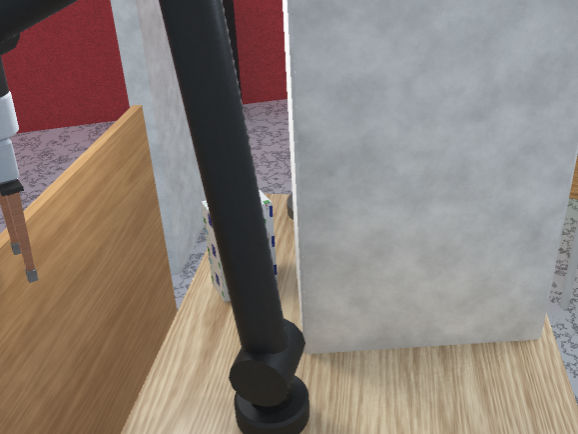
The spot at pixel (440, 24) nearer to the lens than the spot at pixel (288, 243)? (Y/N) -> Y
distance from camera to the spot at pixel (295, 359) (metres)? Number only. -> 0.732
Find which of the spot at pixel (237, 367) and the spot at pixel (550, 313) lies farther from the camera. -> spot at pixel (550, 313)
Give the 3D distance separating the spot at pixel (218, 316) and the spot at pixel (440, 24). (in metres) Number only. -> 0.553
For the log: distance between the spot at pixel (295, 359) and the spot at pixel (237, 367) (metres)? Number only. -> 0.072
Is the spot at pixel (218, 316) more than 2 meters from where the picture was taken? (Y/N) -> N
